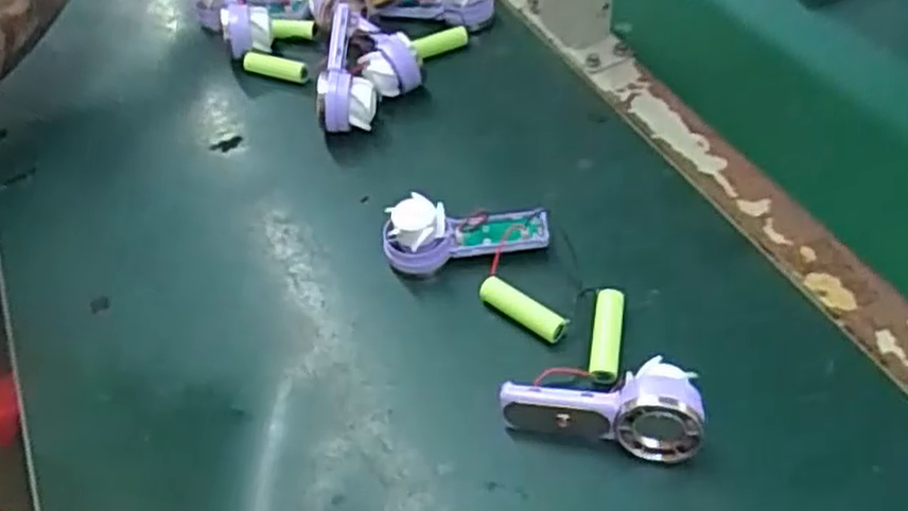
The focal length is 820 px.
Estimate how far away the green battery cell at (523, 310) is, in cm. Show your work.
Endpoints: (481, 283), (562, 334)
Real size ≈ 5.2 cm
Size in the image = √((562 − 481)² + (334 − 283)²) = 96 px
Depth = focal length × real size / size in the image = 820 × 5.2 / 96 = 44.4 cm
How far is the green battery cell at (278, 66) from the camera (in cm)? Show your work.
Endpoints: (242, 59), (308, 74)
Real size ≈ 5.1 cm
Size in the image = √((308 − 242)² + (74 − 59)²) = 68 px
Depth = focal length × real size / size in the image = 820 × 5.1 / 68 = 61.5 cm
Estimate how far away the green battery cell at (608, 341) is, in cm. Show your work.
Endpoints: (611, 288), (602, 383)
Real size ≈ 4.9 cm
Size in the image = √((611 − 602)² + (383 − 288)²) = 95 px
Depth = focal length × real size / size in the image = 820 × 4.9 / 95 = 42.3 cm
